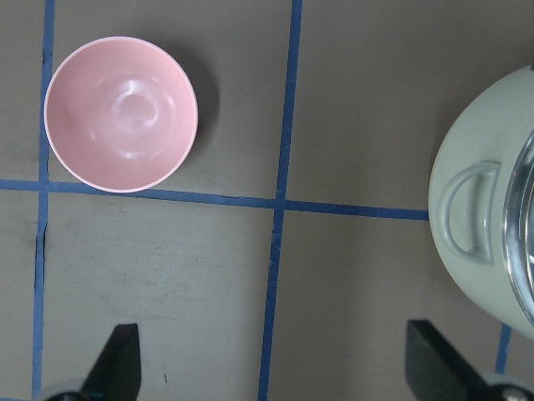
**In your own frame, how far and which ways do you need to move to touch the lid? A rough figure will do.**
176 mm to the right, 17 mm up, 130 mm forward

